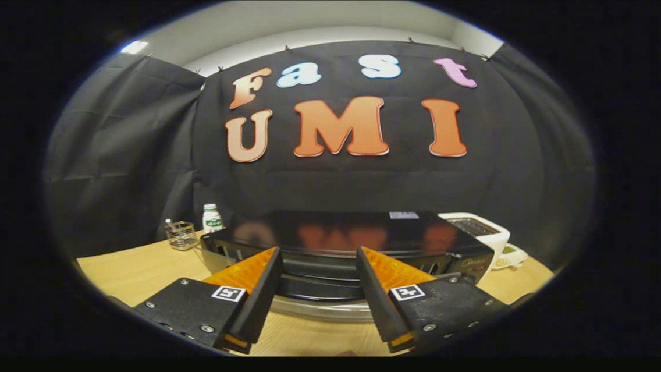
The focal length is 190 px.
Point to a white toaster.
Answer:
(480,231)

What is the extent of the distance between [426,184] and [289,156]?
0.57 meters

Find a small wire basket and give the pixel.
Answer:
(180, 234)

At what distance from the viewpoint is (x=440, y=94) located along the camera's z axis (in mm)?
600

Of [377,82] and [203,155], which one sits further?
[203,155]

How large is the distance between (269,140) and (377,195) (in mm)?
538

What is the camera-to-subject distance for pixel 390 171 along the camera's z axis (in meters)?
0.69

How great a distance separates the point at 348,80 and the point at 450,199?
0.69 meters

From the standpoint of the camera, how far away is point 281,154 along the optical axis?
79.0cm

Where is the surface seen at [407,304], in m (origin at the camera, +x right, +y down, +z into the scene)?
(0.034, 0.059, 0.063)

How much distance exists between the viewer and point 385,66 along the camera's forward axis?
63.5 cm

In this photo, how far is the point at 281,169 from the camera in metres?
0.80

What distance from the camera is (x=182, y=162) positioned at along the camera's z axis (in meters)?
0.89

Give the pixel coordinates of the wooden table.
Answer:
[134, 272]

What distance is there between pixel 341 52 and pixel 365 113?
39.2cm

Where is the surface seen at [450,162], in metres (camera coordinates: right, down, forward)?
(0.467, -0.106, 0.632)

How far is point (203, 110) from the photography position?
0.87m

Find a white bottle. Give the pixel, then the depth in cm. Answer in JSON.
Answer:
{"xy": [212, 218], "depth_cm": 58.3}

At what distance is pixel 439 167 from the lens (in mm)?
646

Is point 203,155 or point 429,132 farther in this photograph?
point 203,155

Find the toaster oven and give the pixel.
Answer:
[344,243]
